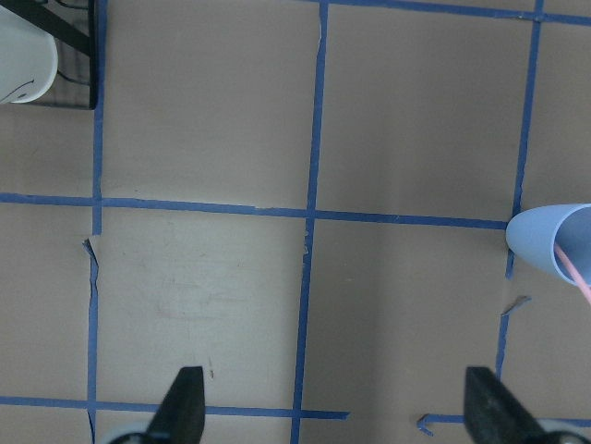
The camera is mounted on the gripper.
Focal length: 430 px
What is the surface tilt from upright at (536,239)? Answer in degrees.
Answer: 8°.
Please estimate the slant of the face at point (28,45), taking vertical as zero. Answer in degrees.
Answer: 1°.
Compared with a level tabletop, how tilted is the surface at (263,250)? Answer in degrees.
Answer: 0°.
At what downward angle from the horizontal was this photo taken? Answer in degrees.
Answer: 85°.
